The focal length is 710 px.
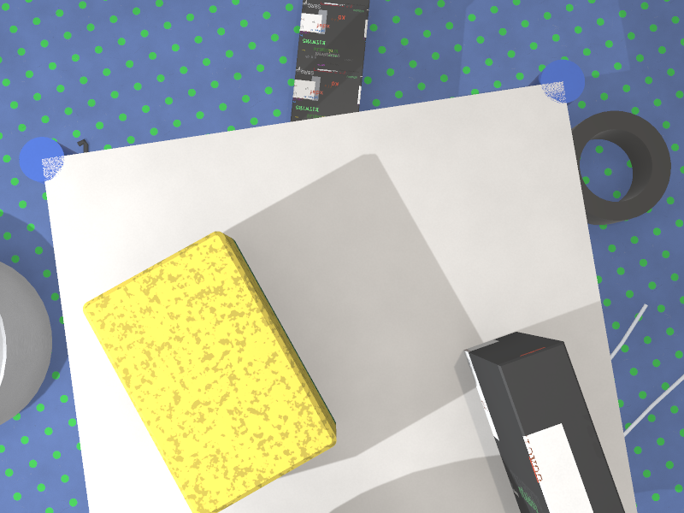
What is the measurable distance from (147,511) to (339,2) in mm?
473

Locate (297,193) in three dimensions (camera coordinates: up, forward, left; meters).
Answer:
(0.031, 0.346, 0.021)

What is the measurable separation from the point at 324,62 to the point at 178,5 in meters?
0.247

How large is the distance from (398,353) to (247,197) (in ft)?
0.344

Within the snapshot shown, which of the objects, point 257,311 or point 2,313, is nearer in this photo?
point 257,311

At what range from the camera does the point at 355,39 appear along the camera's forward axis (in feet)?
2.103

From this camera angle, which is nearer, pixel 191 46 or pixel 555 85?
pixel 555 85

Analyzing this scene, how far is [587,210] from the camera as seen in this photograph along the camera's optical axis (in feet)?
2.416

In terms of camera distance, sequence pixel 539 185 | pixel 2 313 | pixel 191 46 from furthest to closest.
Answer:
pixel 191 46
pixel 2 313
pixel 539 185

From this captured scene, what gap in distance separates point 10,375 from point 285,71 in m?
0.420

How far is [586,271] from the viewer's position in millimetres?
346

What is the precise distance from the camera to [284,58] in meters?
0.789

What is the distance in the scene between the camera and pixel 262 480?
0.985 ft

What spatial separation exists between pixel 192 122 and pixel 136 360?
1.718 feet

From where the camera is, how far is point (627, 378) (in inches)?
30.55

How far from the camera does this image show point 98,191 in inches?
13.56

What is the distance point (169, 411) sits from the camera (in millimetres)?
301

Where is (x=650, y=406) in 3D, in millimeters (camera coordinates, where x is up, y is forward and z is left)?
(-162, 772, -334)

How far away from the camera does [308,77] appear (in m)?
0.639

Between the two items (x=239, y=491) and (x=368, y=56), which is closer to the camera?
(x=239, y=491)

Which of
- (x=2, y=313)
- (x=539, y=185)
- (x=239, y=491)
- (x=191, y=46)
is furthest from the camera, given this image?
(x=191, y=46)

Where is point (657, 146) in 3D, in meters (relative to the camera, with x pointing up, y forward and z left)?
(0.114, 0.741, -0.328)

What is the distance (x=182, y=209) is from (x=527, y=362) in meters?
0.177
